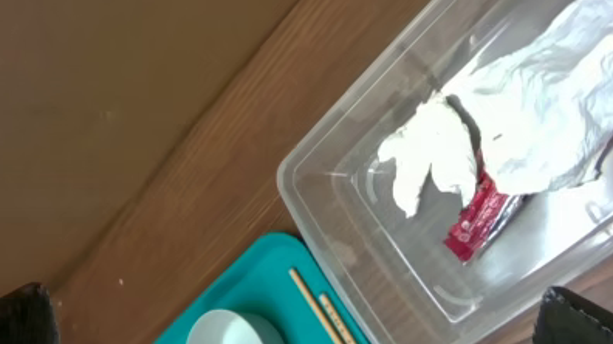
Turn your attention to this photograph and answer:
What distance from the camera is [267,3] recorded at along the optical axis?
527mm

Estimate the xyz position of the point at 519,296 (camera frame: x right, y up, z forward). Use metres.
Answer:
(0.165, -0.096, 0.403)

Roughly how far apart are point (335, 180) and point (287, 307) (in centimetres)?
14.9

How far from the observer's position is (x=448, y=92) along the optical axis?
0.429 metres

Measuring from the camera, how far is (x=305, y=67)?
53.3 cm

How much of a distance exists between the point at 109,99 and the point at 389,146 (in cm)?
29.4

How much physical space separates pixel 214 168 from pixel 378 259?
0.781 ft

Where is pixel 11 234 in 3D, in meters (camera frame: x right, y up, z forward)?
(-0.367, -0.078, 0.621)

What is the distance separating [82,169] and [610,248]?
53.4 cm

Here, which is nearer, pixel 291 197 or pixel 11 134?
pixel 291 197

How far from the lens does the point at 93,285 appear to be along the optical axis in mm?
745

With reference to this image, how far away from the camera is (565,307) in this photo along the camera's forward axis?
0.089m

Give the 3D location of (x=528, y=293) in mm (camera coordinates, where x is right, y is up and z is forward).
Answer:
(170, -92, 397)

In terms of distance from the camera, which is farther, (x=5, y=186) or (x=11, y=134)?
(x=5, y=186)

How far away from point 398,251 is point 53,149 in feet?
1.232

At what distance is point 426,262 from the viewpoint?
0.448m

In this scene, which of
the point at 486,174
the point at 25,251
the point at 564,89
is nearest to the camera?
the point at 564,89

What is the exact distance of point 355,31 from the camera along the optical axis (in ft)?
1.640

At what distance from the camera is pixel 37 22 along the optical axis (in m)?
0.398

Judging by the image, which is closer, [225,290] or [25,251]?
[225,290]

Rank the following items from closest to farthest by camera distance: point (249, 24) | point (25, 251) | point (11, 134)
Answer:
point (11, 134) < point (249, 24) < point (25, 251)

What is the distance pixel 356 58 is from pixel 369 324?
250mm

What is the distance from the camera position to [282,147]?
54.8 centimetres
